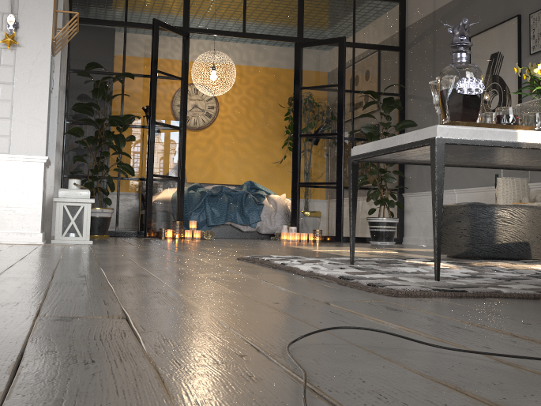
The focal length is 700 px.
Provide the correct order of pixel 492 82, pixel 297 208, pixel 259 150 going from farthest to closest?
pixel 259 150
pixel 297 208
pixel 492 82

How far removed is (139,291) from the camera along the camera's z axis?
1.74 metres

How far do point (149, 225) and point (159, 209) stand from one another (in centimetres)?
23

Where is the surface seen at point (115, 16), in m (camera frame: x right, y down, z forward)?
(-1.72, -2.07, 7.57)

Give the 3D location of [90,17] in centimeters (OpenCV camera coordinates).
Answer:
(-198, -203, 750)

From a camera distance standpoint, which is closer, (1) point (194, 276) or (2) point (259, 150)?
(1) point (194, 276)

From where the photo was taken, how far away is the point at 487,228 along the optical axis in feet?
14.0

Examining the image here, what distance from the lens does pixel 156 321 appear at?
122cm

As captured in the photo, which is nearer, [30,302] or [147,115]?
[30,302]

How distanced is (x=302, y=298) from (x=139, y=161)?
609cm

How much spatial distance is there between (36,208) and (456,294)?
3493 mm

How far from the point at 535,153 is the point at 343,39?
5.53 metres

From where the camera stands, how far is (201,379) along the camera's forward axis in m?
0.79

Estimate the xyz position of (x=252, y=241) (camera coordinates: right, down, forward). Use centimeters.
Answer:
(-19, 40, 742)

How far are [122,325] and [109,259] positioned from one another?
2043 millimetres

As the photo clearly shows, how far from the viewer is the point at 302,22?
26.7ft

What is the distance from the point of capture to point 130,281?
2.01m

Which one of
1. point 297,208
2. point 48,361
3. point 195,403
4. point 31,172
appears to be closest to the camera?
point 195,403

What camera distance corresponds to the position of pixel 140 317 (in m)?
1.28

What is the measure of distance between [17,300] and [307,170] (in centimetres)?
664

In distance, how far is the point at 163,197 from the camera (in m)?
7.40

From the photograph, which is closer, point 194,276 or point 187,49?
point 194,276

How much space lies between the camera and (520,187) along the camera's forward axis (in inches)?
240
